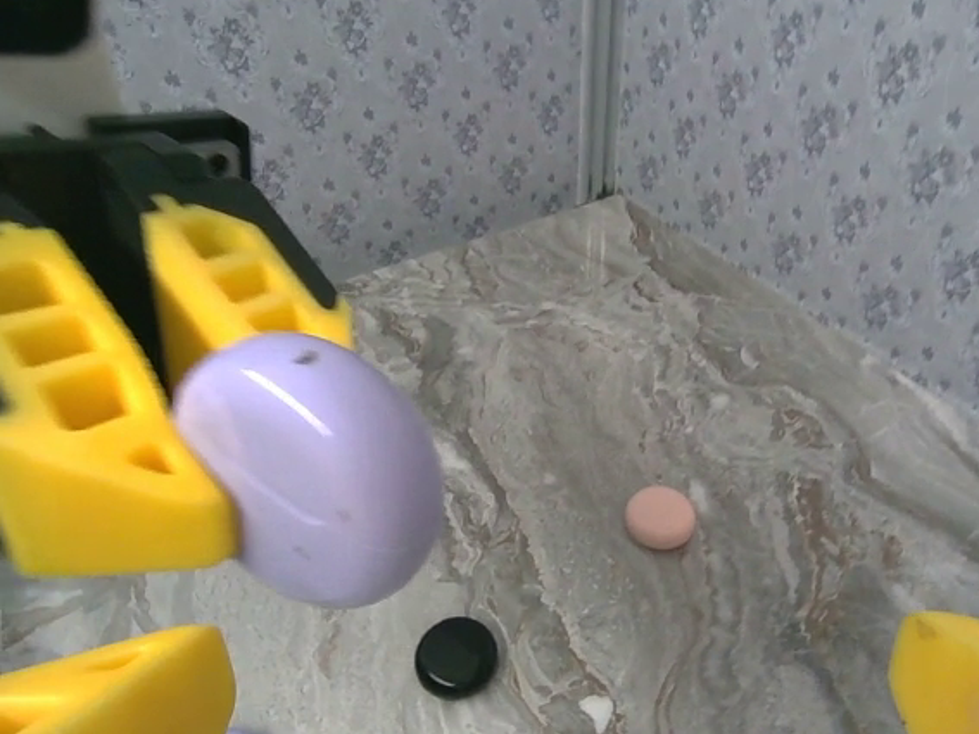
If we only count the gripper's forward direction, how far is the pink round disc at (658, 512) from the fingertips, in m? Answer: ~0.326 metres
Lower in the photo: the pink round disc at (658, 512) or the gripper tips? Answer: The gripper tips
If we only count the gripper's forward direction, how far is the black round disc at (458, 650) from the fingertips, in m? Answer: ~0.228 metres
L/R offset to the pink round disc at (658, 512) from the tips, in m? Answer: 0.073 metres to the right
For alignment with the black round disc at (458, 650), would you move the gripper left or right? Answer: Left
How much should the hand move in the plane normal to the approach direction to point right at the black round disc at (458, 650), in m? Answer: 0.057 metres to the left and 0.235 metres down
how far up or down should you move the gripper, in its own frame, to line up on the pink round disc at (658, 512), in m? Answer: 0.205 metres down
